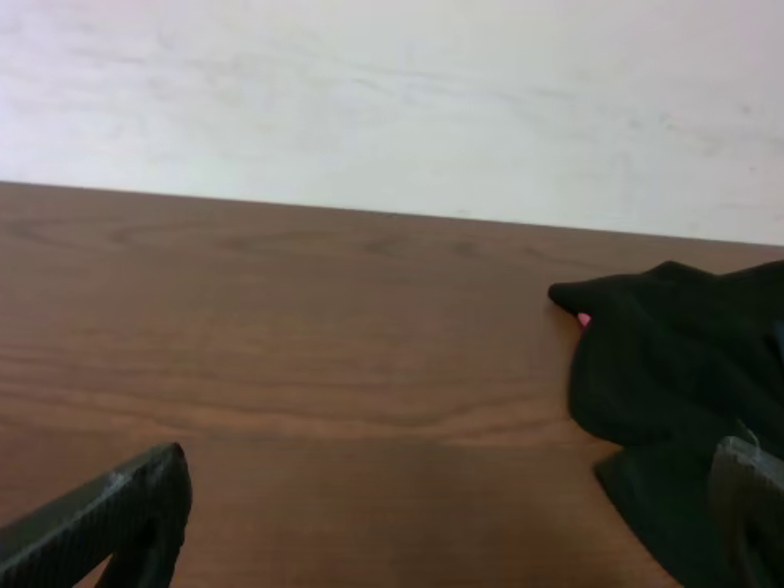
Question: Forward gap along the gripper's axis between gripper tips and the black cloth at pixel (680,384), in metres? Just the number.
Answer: 0.235

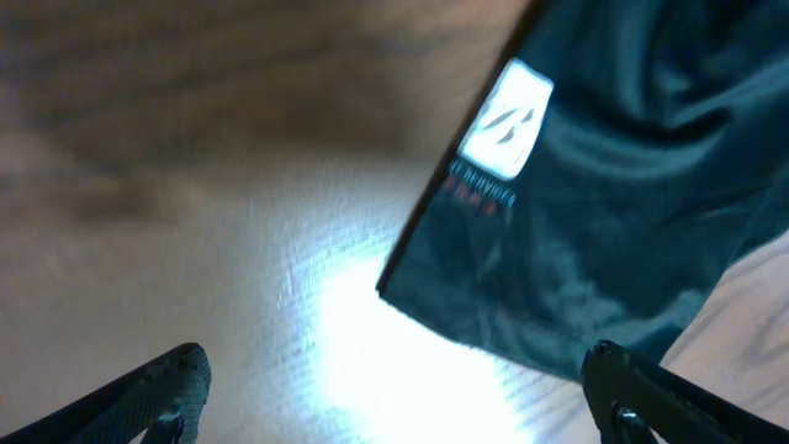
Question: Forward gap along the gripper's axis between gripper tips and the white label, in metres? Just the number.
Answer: 0.082

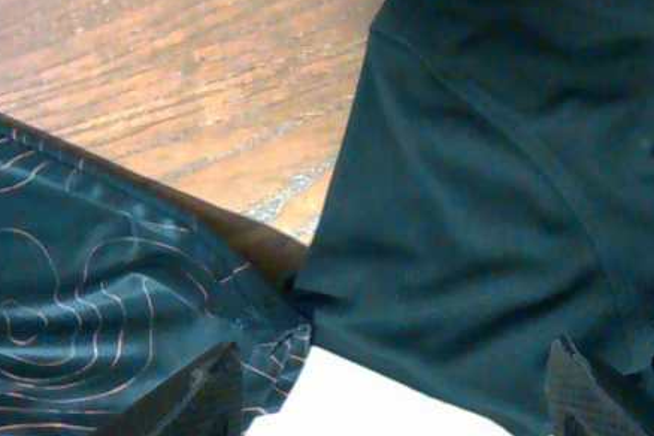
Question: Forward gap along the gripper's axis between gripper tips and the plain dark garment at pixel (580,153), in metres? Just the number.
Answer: 0.133

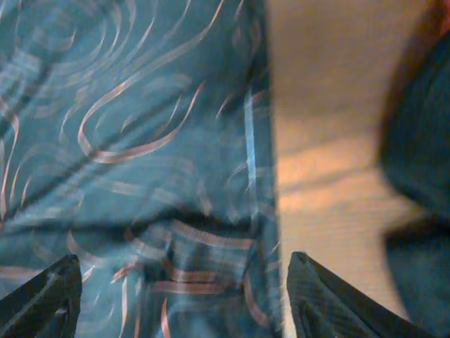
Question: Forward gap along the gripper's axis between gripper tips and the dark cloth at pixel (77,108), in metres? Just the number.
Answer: 0.150

